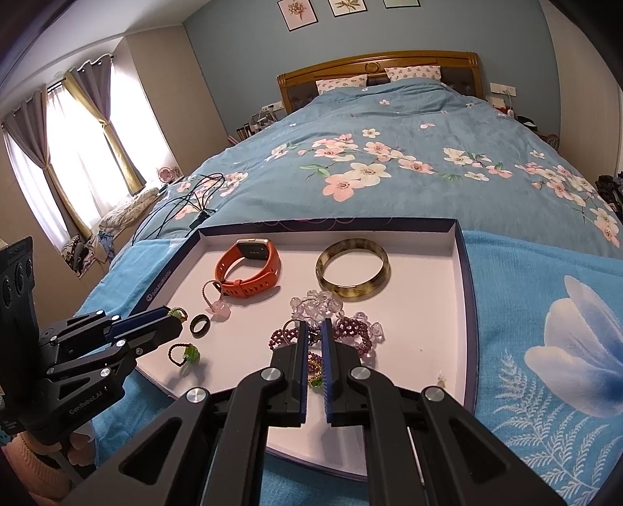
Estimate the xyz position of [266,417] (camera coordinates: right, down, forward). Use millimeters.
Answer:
(-15, 46, 64)

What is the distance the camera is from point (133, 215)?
5.381 feet

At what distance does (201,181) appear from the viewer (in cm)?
94.8

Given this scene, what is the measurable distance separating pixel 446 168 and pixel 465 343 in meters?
0.501

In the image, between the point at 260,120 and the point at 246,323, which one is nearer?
the point at 246,323

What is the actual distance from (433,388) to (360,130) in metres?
0.838

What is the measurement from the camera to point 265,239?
0.228m

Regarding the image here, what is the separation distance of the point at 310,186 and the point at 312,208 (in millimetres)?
61

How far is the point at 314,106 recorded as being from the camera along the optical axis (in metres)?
1.416

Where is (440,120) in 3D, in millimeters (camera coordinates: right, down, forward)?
(560, -651, 784)

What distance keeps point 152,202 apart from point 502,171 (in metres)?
2.448

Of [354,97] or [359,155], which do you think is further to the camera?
[354,97]

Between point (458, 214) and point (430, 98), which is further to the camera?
point (430, 98)

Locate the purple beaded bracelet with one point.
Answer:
[351,331]

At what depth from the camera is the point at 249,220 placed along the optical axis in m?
0.464

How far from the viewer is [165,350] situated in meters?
0.193

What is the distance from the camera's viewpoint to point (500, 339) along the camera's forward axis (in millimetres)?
120

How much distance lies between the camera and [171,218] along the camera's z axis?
72.5cm
